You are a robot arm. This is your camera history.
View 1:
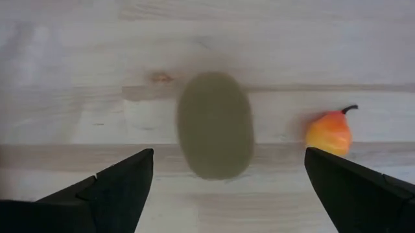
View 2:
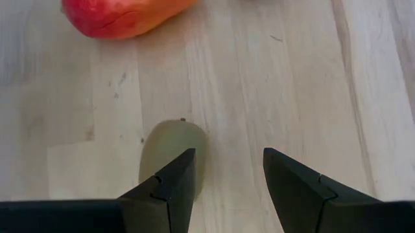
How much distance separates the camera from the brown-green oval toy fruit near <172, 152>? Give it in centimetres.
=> Roughly 15.4 centimeters.
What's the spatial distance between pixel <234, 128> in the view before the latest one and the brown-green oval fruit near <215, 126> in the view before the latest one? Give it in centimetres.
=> Roughly 1.5 centimeters.
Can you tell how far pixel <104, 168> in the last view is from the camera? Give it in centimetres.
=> Roughly 18.3 centimeters.
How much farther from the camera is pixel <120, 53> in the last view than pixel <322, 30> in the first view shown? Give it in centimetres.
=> 4.8 centimeters.
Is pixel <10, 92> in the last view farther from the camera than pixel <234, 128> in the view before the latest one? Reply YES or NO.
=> YES.
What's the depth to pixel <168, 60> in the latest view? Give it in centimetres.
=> Roughly 19.2 centimeters.
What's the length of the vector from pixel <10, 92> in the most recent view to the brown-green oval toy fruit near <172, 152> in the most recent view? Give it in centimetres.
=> Roughly 17.7 centimeters.
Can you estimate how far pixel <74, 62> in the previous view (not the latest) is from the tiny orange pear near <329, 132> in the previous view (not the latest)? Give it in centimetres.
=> Roughly 19.2 centimeters.
